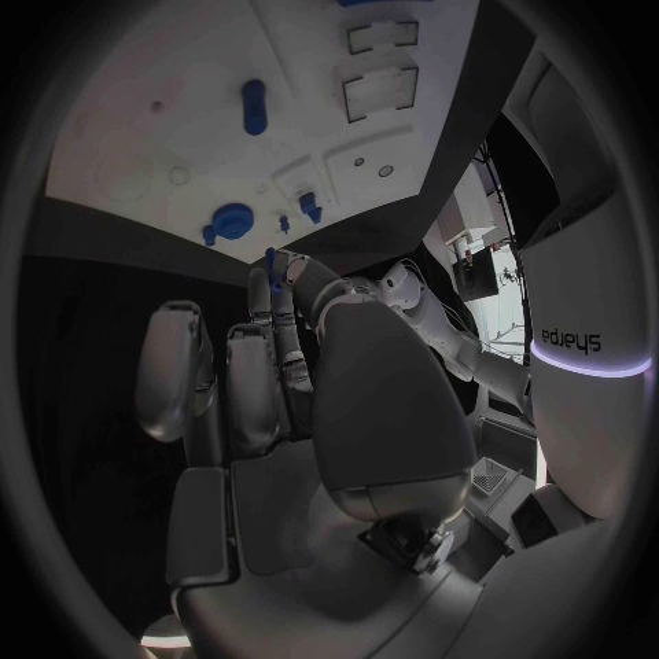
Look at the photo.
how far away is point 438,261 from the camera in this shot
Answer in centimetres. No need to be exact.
149 cm
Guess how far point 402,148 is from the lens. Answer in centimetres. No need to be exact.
18 cm
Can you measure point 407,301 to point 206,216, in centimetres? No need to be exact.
44 cm
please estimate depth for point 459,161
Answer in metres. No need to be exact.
0.21 m
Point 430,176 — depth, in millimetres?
250 mm
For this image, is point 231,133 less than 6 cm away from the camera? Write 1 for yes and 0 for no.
0
